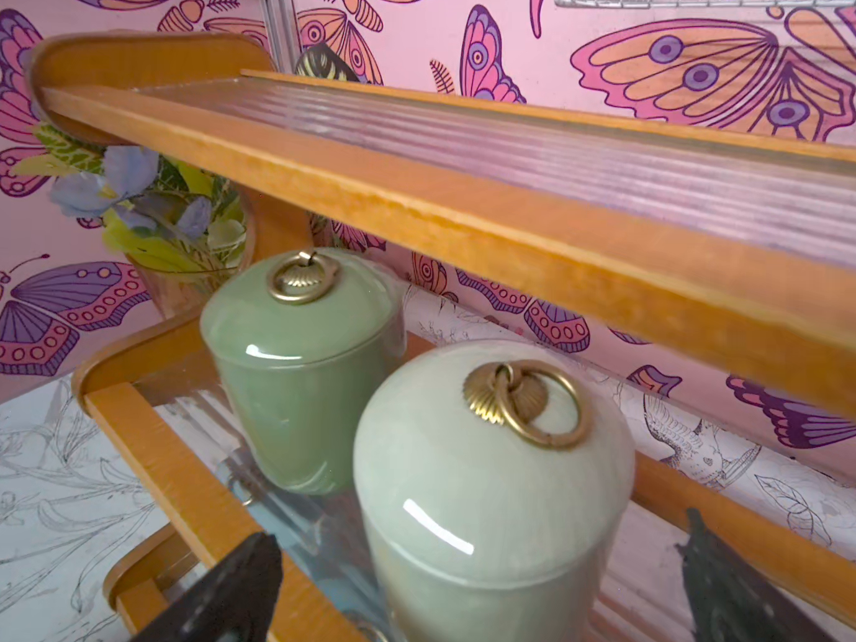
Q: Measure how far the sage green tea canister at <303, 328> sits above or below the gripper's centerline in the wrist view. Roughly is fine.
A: up: 0.02 meters
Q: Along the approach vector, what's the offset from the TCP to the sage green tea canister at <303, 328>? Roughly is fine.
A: 0.07 meters
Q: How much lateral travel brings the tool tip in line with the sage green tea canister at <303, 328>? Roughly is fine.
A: left: 0.06 meters
